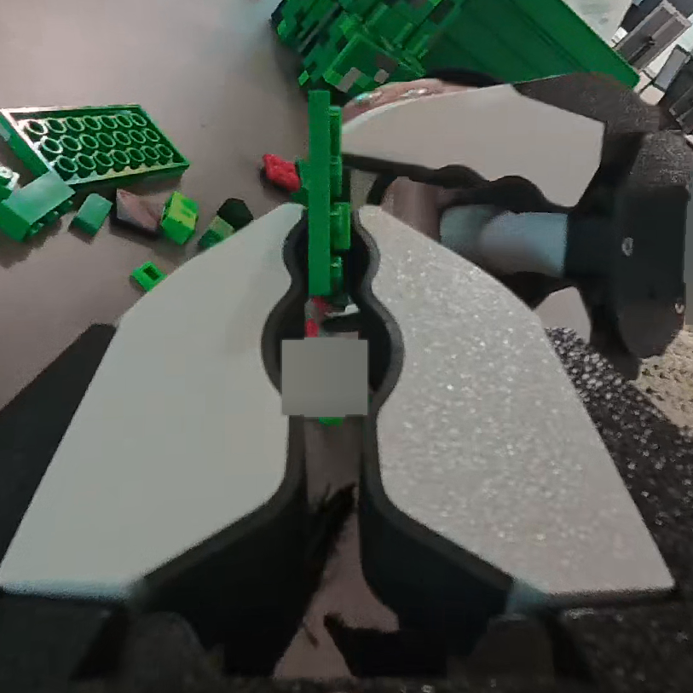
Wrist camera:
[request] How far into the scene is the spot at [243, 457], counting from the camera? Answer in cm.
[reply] 7.8
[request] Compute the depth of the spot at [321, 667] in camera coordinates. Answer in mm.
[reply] 175
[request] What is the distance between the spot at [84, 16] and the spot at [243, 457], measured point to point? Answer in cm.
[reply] 27.5
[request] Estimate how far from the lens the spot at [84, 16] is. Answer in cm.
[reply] 28.0
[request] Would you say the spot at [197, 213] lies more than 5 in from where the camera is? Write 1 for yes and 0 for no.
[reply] 1
